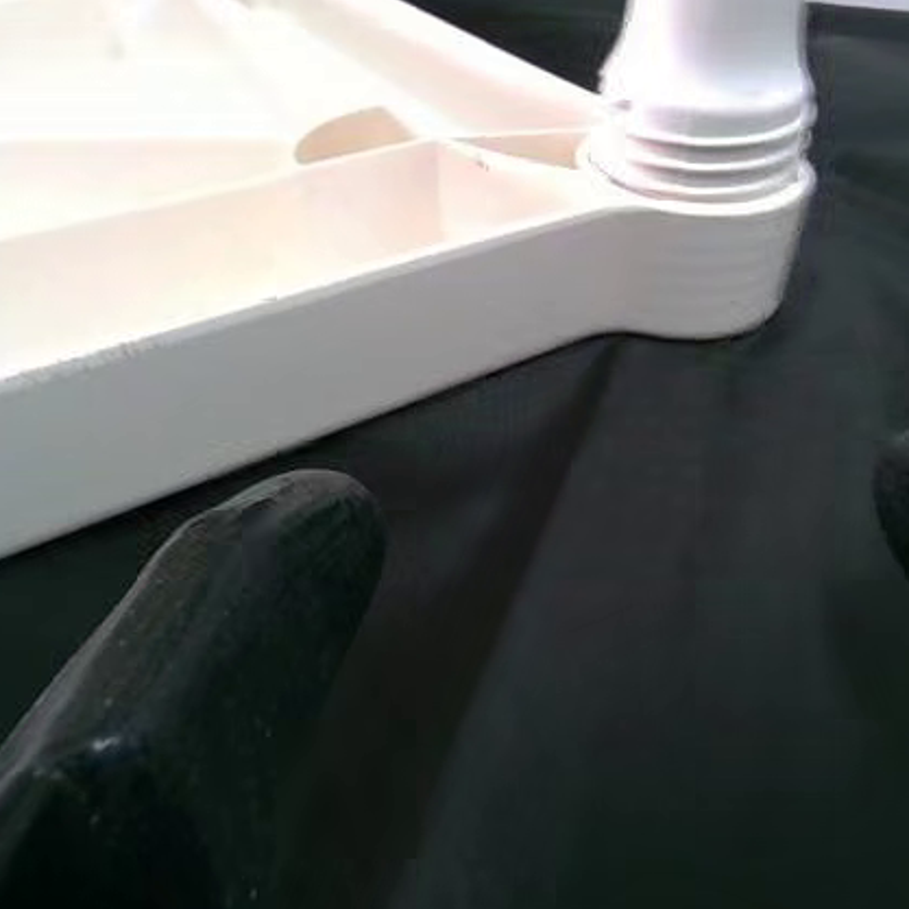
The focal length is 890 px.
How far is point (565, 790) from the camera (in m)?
0.11
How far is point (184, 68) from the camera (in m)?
0.30
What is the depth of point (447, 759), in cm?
11.1
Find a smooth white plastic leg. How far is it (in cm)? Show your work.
Location: (709, 90)
Edges: (621, 41), (802, 42)
Size in pixels = √((802 - 621)² + (42 - 41)²) = 181 px
Actual size ≈ 3.4 cm
Distance from the camera = focal length · actual size / size in pixels = 890 · 3.4 / 181 = 16.7 cm
